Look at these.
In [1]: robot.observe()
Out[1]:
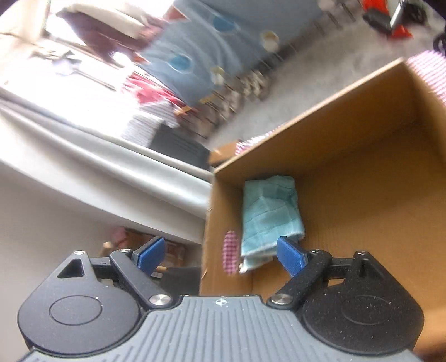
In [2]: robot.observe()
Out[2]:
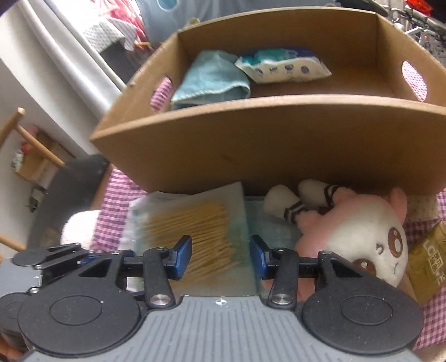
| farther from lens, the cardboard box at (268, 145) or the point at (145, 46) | The point at (145, 46). |
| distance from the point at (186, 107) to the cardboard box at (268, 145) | 18 cm. |
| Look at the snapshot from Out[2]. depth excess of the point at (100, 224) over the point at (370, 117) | 15 cm. |
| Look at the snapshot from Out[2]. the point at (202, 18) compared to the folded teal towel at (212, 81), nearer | The folded teal towel at (212, 81). |
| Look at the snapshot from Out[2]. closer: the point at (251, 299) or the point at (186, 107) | The point at (251, 299). |
